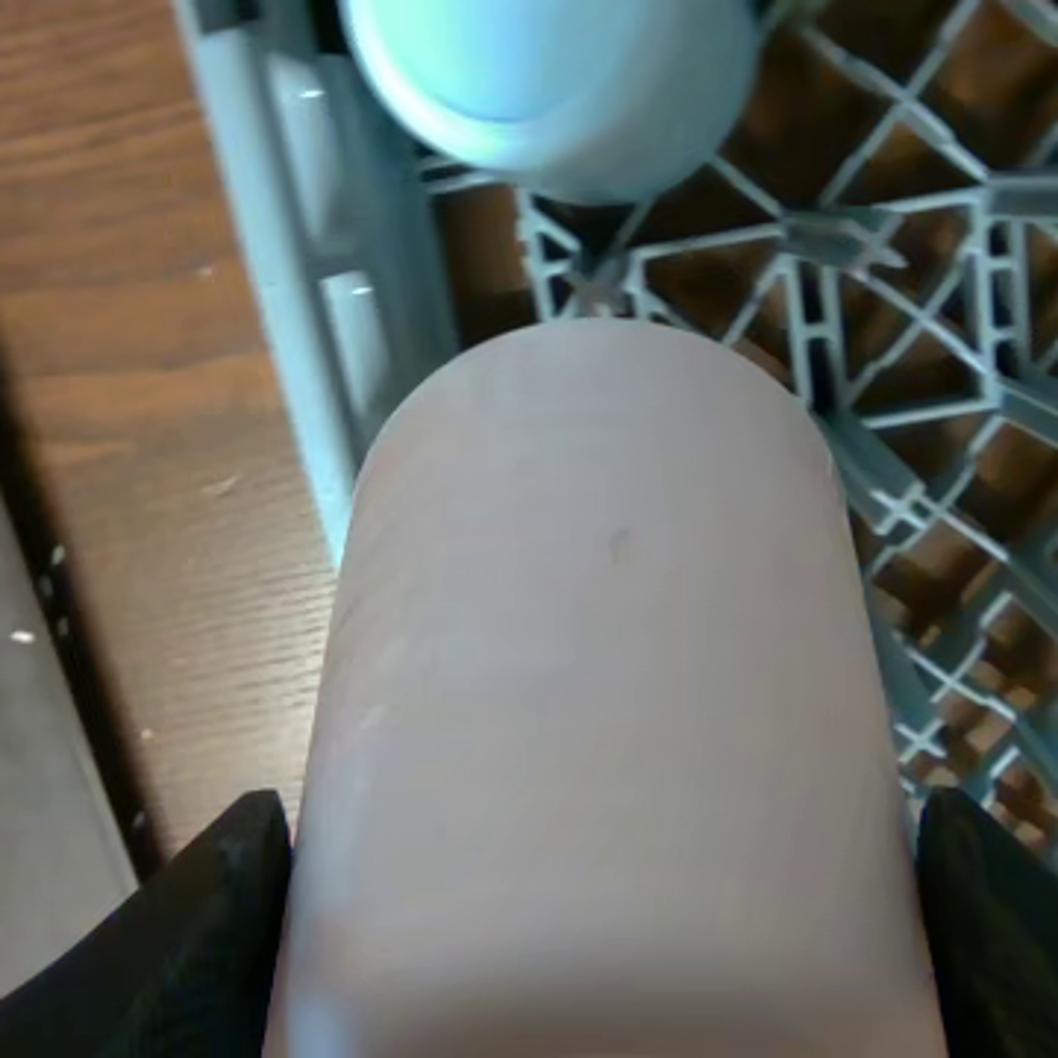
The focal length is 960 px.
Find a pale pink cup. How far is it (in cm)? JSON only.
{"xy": [606, 648], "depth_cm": 8.1}
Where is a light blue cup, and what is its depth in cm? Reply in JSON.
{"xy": [548, 74], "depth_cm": 15.2}
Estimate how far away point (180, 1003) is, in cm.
7.0
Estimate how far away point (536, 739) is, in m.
0.076
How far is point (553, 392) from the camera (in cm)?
10.3
